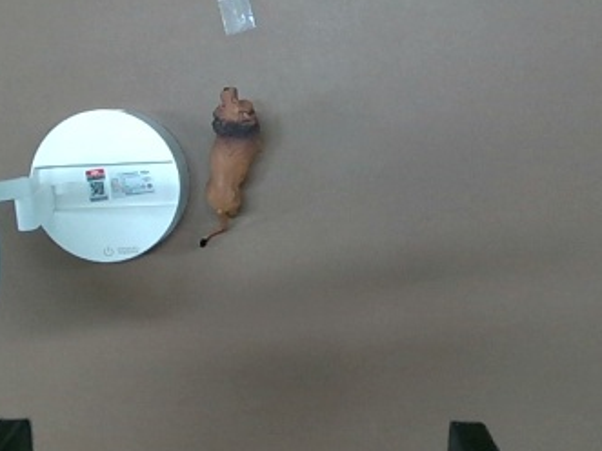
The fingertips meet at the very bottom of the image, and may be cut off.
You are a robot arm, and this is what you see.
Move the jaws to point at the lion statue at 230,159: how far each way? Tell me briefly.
It needs 0.031 meters left and 0.041 meters up.
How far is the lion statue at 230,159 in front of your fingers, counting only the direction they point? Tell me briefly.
Approximately 0.345 meters.
